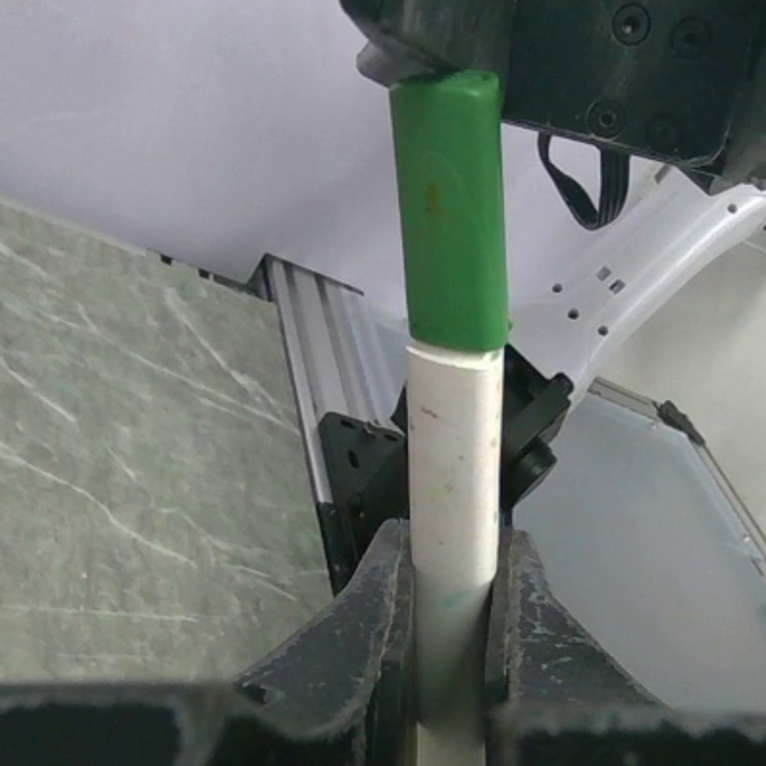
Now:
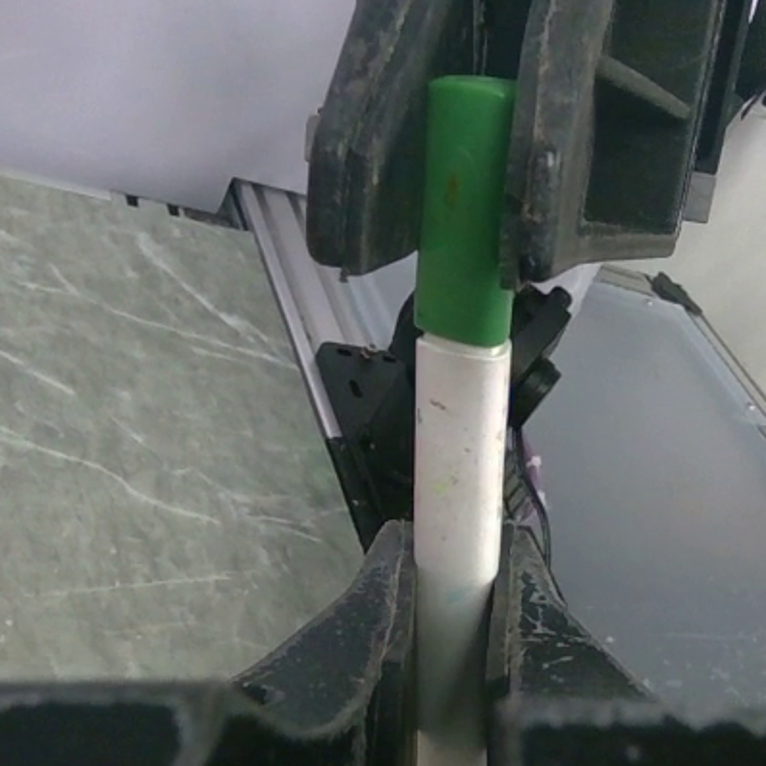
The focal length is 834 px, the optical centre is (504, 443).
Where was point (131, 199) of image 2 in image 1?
[166, 259]
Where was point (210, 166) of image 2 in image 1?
[245, 240]
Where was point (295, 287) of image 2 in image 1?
[309, 359]
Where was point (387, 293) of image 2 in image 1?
[394, 369]
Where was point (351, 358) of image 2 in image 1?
[353, 431]
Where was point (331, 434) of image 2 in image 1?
[323, 499]
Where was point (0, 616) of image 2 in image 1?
out of view
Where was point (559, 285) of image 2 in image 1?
[561, 372]
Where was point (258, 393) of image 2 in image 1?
[257, 450]
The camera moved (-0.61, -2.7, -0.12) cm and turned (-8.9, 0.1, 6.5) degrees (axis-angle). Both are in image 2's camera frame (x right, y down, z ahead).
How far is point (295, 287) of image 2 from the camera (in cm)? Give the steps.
Same point in image 1: (309, 359)
Lens distortion: small
With the camera's turn undone = (309, 359) rotated by (8.9, -0.1, -6.5) degrees = (286, 249)
Shift in y = 249 - 287 = -38 px
Pixels from centre = 249 - 443 = -194 px
Depth = (focal length · move down - pixels from centre · move ahead) / shift = (834 · (-2.7) - (-194) · (-0.12)) / (-38) = (-2251.8 - 23.28) / (-38) = -2275.08 / (-38) = 59.9 cm
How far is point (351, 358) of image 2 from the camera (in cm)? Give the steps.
Same point in image 1: (353, 431)
Lens distortion: small
With the camera's turn undone = (353, 431) rotated by (8.9, -0.1, -6.5) degrees = (342, 318)
Shift in y = 318 - 358 = -40 px
Pixels from centre = 318 - 443 = -125 px
Depth = (focal length · move down - pixels from centre · move ahead) / shift = (834 · (-2.7) - (-125) · (-0.12)) / (-40) = (-2251.8 - 15) / (-40) = -2266.8 / (-40) = 56.7 cm
